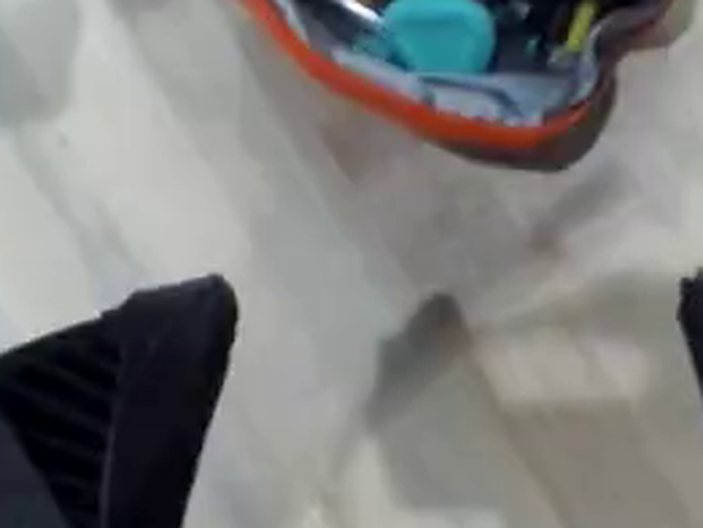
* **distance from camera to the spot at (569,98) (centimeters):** 32.4
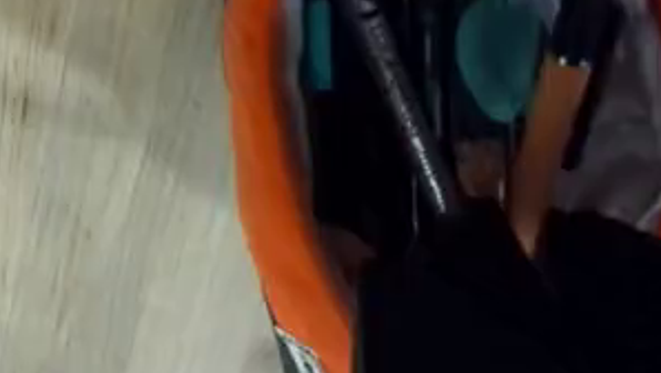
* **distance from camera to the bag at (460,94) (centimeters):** 23.6
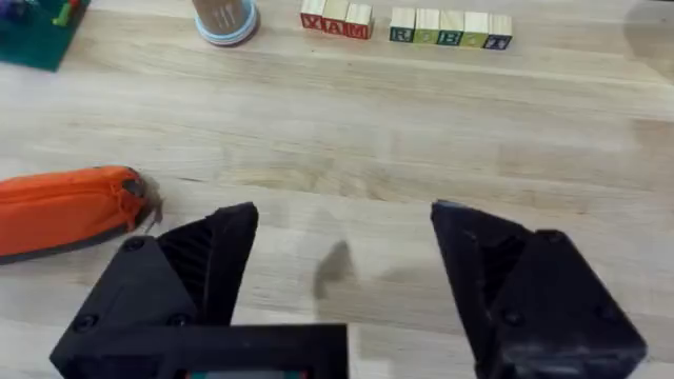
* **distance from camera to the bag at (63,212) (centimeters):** 38.2
